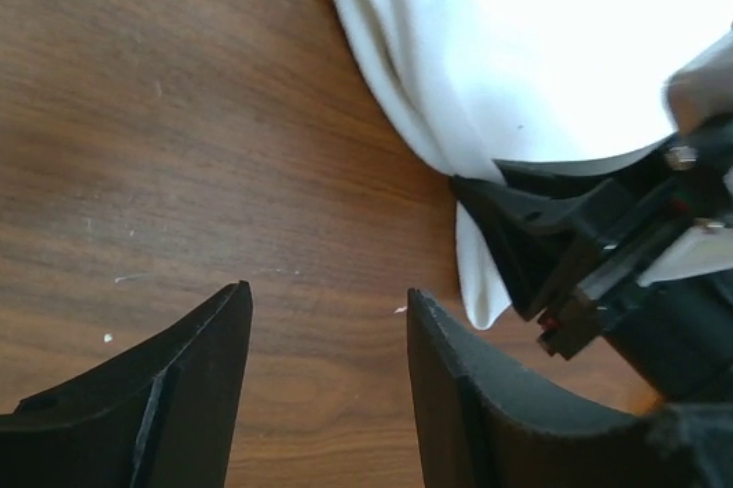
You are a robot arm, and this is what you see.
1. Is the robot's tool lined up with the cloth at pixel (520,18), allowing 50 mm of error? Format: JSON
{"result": false}
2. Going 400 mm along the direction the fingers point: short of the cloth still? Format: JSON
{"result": false}
